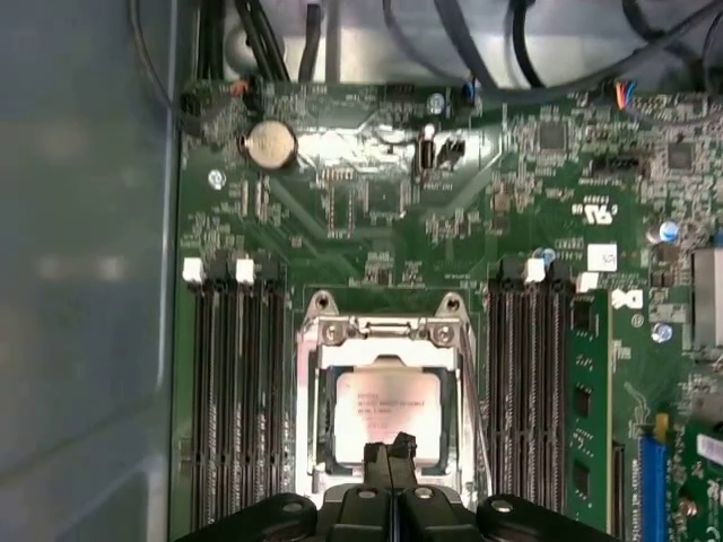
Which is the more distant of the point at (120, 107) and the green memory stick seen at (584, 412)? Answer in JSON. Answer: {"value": "green memory stick seen at (584, 412)"}
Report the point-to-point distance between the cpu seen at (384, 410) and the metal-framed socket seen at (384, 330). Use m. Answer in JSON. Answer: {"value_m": 0.033}
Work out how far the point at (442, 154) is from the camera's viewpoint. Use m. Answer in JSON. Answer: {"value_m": 0.194}
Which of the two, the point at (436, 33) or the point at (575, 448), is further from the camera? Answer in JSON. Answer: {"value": "point at (436, 33)"}
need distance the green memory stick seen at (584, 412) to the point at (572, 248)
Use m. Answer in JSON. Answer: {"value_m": 0.070}
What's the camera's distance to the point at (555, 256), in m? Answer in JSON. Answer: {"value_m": 0.193}
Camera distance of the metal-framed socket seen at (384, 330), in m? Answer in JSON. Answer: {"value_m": 0.188}
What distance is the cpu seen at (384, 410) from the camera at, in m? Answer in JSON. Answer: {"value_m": 0.184}
